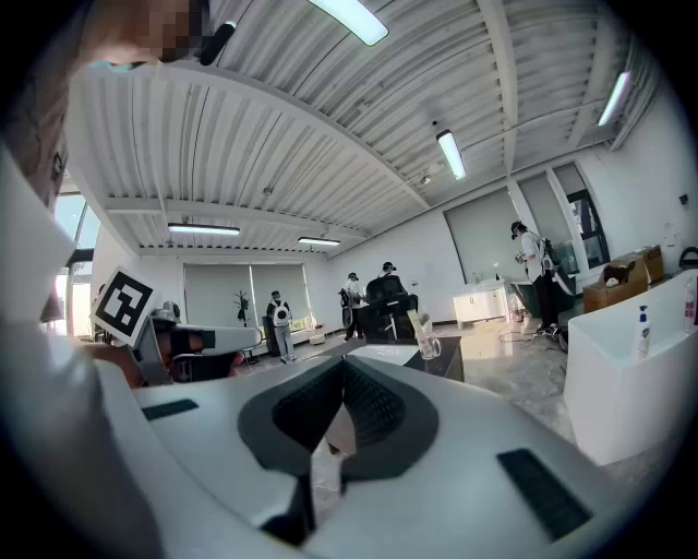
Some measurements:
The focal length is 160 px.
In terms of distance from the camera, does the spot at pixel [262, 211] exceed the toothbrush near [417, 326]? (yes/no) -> yes
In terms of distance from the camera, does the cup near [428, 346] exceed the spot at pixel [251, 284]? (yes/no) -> no
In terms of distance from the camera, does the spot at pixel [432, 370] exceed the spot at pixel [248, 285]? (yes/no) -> no
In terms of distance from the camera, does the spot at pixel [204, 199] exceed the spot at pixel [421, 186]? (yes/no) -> no
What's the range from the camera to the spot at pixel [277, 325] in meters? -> 3.19 m
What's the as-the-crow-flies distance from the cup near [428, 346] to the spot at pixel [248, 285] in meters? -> 4.50 m
